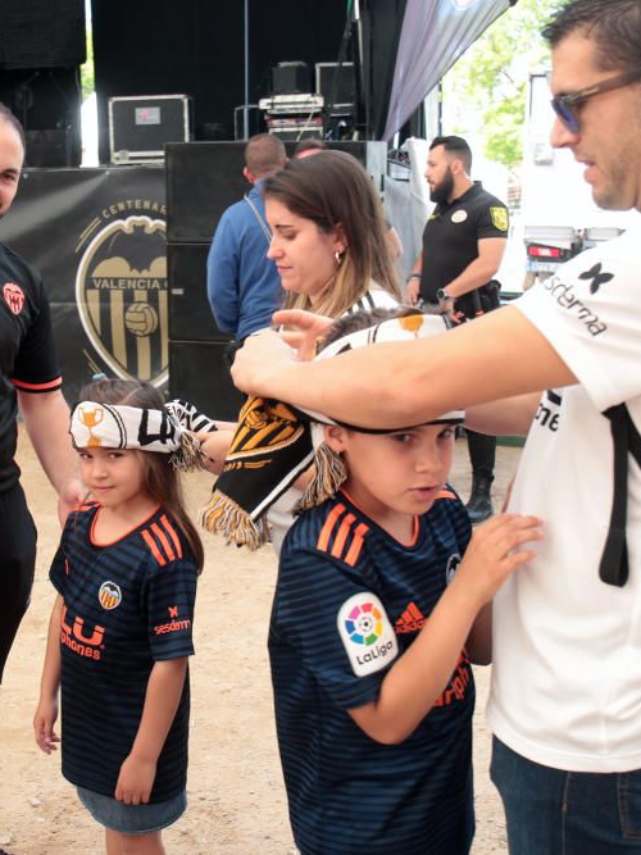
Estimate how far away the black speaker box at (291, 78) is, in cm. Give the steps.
Opposite edges: (271, 78), (311, 78)
True size ≈ 36.5 cm
Apparent size = 311 − 271 = 40 px
Focal length ≈ 1070 px
Distance = focal length × true size ÷ apparent size = 1070 × 36.5 ÷ 40 = 976.4 cm
